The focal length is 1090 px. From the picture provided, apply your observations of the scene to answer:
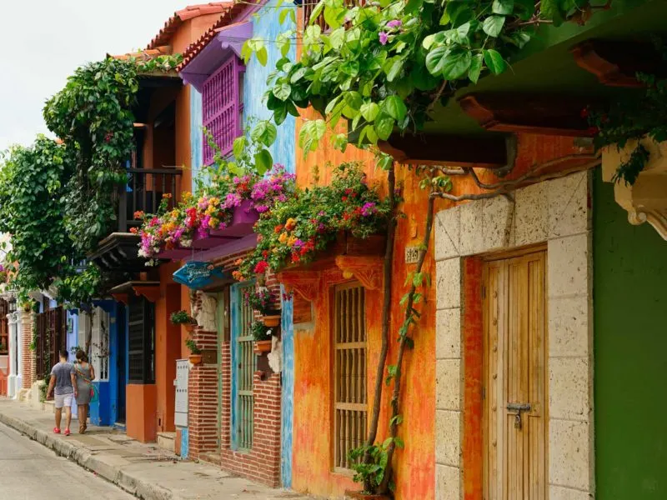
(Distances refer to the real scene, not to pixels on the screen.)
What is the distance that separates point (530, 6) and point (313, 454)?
294 inches

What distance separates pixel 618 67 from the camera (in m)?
5.48

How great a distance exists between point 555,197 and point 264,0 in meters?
7.10

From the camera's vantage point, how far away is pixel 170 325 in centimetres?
1886

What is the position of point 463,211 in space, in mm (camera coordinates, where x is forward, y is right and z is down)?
(8773, 1049, -312)

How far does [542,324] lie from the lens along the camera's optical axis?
7836 millimetres

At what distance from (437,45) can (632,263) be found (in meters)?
2.23

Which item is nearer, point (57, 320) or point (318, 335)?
point (318, 335)

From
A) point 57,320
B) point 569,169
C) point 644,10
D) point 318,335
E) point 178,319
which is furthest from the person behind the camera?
point 57,320

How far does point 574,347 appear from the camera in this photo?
717 centimetres

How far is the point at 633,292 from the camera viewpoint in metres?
6.73

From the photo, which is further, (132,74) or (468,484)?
(132,74)

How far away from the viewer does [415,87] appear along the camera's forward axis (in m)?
6.02

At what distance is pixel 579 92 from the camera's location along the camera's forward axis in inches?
259

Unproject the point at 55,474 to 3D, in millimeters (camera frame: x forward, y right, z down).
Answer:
(15508, -3953, 3194)

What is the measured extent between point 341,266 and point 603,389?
3.58 meters

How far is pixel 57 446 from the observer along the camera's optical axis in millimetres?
19359

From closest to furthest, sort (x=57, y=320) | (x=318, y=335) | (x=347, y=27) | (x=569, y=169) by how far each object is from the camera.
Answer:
(x=569, y=169), (x=347, y=27), (x=318, y=335), (x=57, y=320)

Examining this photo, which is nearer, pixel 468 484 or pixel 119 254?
pixel 468 484

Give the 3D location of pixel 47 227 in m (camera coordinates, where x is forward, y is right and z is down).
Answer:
(22.33, -5.84, -0.45)

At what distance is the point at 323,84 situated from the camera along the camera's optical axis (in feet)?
22.7

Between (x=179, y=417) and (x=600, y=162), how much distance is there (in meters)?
11.1

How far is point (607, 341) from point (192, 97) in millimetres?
11532
